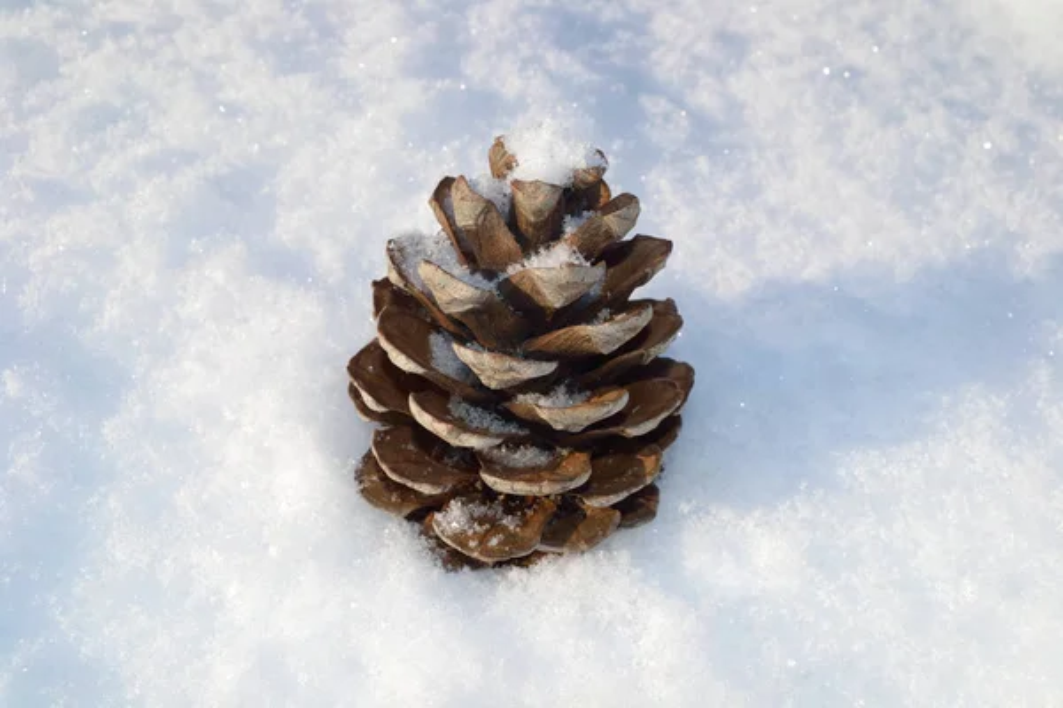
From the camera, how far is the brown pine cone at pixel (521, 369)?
Approximately 11.3 in.

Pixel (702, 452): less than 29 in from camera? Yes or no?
Yes.

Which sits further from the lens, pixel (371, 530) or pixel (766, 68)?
Pixel (766, 68) is farther.

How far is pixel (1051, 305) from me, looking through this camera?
Roughly 13.7 in from the viewpoint.

